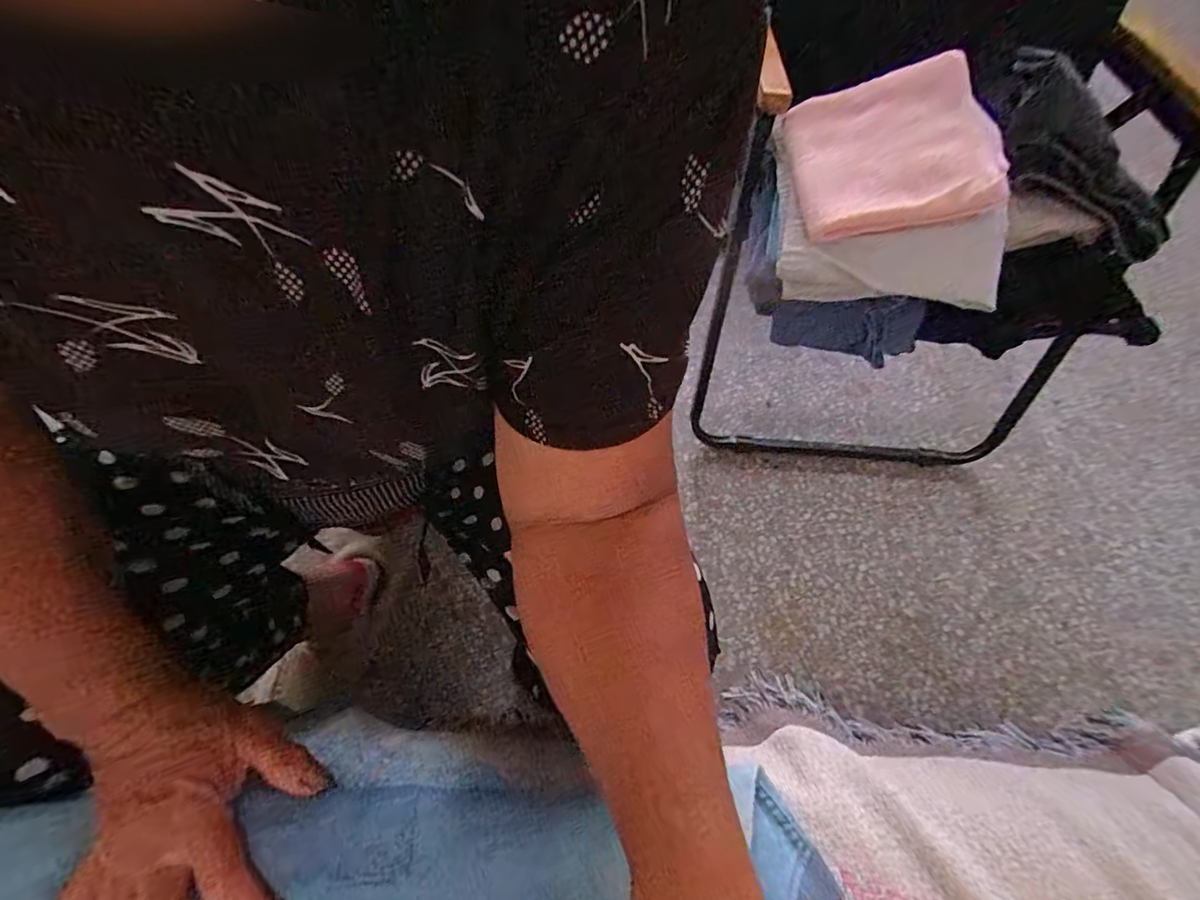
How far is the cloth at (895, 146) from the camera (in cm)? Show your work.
Edge pixels: (793, 187), (997, 126)
Actual span ≈ 20.8 cm
Span in the image = √((997 - 793)² + (187 - 126)²) = 213 px
Focal length ≈ 520 px
Distance = focal length · actual span / span in the image = 520 · 20.8 / 213 = 50.8 cm
